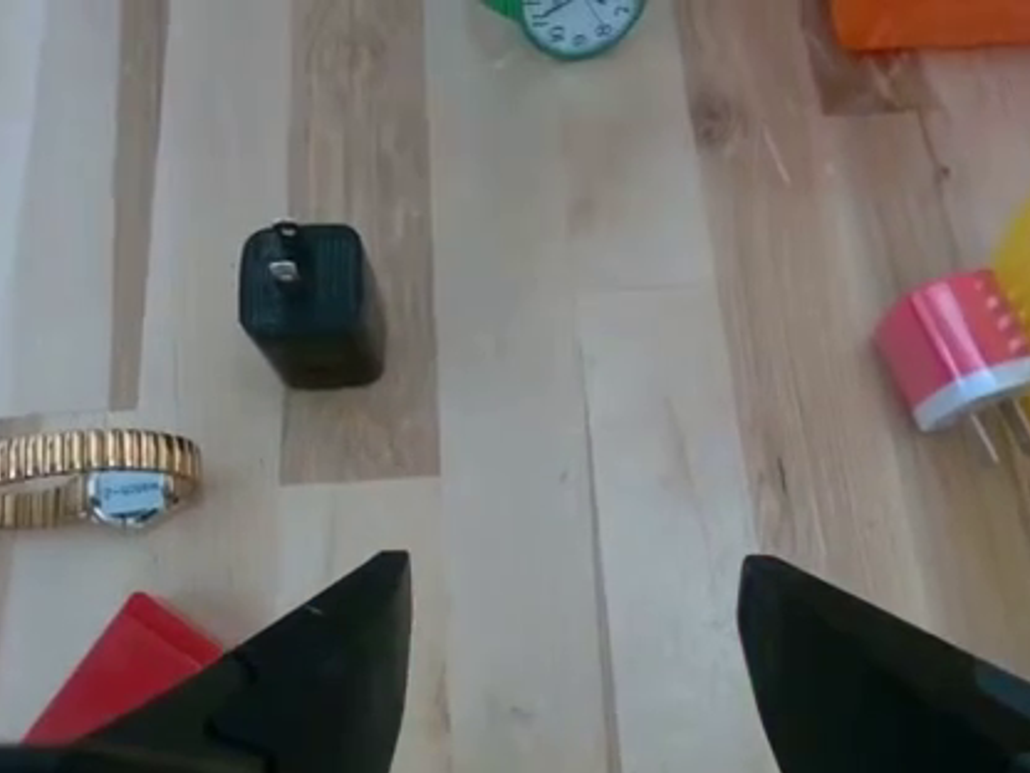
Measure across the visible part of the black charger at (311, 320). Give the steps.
Physical size ≈ 4.6 cm
Edge pixels: (311, 224), (311, 390)
Size in the image = 390 − 224 = 166 px
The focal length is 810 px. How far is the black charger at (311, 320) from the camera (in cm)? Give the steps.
Distance from the camera = focal length × physical size / size in the image = 810 × 4.6 / 166 = 22.4 cm
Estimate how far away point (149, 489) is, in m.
0.22
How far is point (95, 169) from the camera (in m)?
0.26
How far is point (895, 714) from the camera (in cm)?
7.1
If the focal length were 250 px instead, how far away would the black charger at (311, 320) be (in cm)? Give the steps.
Distance from the camera = focal length × physical size / size in the image = 250 × 4.6 / 166 = 6.9 cm
